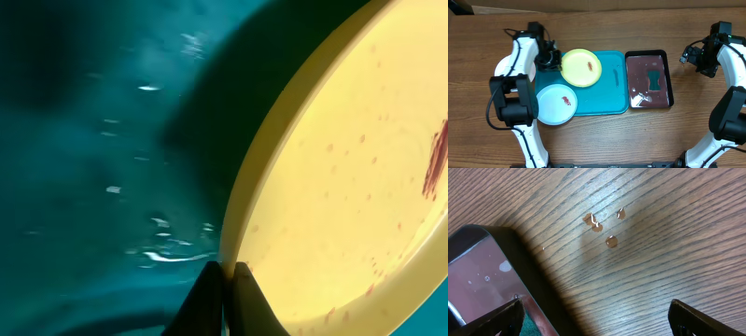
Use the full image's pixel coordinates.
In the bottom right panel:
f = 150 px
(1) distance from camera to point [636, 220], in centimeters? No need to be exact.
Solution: ~16 cm
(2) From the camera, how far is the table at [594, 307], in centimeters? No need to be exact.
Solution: ~19 cm
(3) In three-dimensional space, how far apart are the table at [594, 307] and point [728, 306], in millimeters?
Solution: ~150 mm
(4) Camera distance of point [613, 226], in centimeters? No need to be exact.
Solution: ~16 cm
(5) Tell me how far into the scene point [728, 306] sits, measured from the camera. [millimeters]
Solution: ~165 mm
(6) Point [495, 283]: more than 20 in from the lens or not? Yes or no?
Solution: no
